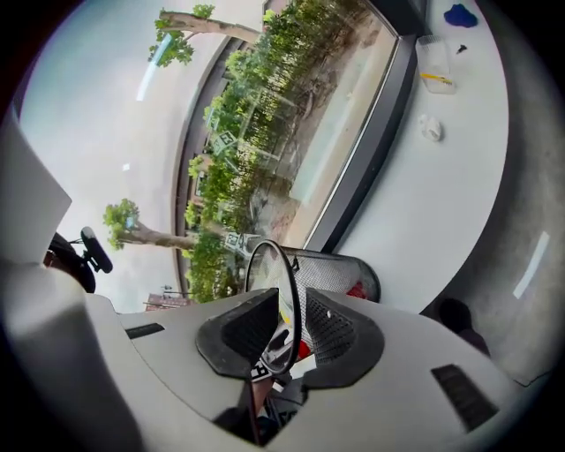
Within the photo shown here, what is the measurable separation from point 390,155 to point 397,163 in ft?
0.109

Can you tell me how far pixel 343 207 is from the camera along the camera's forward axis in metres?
0.350

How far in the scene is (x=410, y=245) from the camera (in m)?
0.235

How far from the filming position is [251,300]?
3.04 inches

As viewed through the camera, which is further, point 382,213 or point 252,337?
point 382,213

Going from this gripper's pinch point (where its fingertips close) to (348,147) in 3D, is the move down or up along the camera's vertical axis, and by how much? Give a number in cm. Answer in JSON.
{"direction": "up", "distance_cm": 29.0}

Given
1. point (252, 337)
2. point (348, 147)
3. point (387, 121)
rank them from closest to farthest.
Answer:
point (252, 337), point (387, 121), point (348, 147)

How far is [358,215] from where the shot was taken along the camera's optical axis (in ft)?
1.171

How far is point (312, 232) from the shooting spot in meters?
0.447

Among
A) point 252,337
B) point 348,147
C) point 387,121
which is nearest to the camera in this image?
point 252,337

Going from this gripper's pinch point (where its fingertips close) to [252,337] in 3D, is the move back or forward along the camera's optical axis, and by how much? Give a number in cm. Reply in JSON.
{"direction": "back", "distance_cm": 3.6}

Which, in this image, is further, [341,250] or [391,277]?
[341,250]

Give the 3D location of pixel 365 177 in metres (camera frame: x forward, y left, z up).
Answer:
(0.312, -0.206, 0.126)

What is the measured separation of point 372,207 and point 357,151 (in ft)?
0.532

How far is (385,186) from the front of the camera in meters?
0.299

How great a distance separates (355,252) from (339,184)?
0.668 ft

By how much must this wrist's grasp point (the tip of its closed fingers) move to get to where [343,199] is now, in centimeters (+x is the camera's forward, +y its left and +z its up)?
(24.6, -16.3, 12.7)

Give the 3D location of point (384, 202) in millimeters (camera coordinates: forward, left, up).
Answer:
(299, -250, 60)

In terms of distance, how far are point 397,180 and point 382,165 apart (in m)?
0.064

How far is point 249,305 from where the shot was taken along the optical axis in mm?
72

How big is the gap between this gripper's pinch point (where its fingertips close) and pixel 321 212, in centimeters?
34.8

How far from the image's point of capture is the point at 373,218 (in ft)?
1.049

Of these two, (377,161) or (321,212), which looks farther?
(321,212)

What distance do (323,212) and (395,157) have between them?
0.260 meters

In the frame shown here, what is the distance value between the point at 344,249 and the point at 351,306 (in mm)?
345

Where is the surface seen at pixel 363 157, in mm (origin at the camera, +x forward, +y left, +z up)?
(308, -202, 183)

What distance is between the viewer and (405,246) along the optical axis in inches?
9.58
